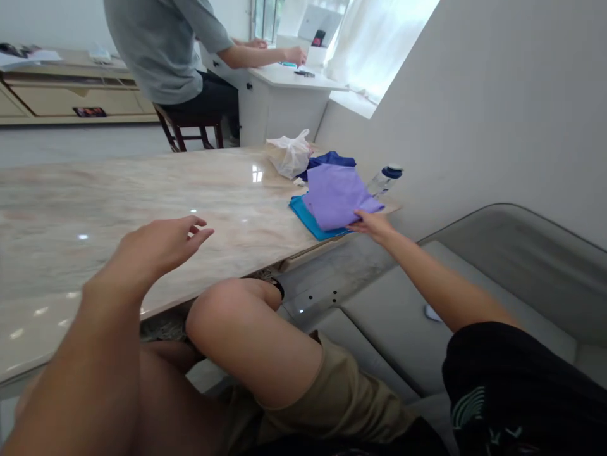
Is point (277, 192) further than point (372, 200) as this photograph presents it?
Yes

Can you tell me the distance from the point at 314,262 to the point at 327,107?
1169 mm

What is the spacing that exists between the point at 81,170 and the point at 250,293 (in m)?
0.789

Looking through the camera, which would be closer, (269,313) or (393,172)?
(269,313)

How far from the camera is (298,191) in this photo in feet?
2.515

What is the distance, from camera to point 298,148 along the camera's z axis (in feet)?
2.430

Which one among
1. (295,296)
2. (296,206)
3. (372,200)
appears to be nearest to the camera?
(372,200)

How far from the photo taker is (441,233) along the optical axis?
33.58 inches

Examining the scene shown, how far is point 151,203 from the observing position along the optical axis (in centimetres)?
59.9

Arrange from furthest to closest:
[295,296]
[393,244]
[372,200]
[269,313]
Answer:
[295,296] → [372,200] → [393,244] → [269,313]

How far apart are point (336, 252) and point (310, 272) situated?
233 millimetres

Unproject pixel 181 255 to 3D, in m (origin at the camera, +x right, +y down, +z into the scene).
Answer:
(-0.167, 0.049, 0.272)

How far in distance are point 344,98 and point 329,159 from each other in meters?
0.658

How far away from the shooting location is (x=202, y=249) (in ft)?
1.749

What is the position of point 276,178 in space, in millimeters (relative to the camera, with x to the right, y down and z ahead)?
(-108, -264, 795)

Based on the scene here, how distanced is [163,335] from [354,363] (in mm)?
580

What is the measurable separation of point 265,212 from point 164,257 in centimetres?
42.5

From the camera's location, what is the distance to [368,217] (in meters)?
0.490

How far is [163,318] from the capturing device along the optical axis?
60.0 centimetres

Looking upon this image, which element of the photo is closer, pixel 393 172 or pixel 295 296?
pixel 393 172

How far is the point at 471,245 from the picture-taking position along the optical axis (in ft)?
2.622

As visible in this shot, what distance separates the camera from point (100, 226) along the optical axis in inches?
19.76

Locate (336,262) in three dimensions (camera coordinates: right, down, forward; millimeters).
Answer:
(194, 266, 1136)
